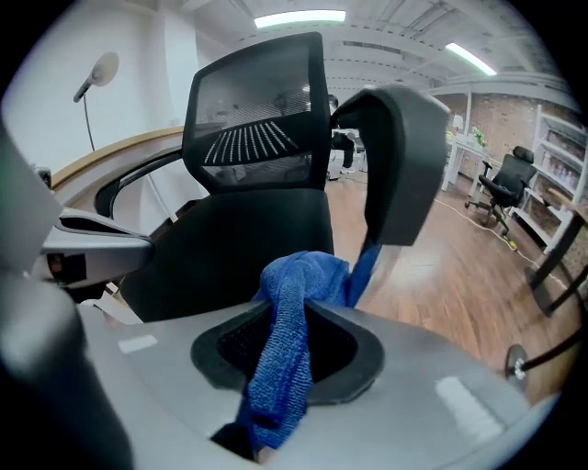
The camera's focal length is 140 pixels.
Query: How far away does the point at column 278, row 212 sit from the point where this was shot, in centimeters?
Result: 34.8
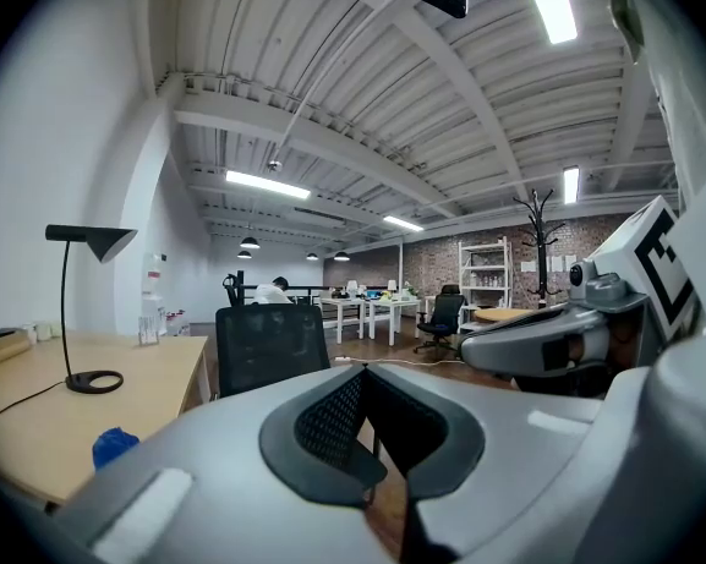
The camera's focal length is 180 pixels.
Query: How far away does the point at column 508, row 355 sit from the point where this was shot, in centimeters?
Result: 8.9
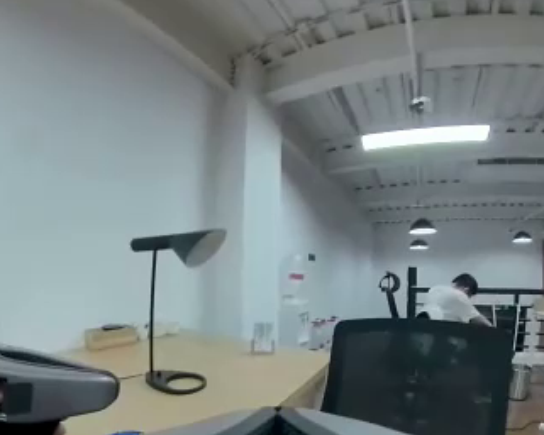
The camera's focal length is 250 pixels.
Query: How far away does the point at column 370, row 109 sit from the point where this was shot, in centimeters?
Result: 292.1
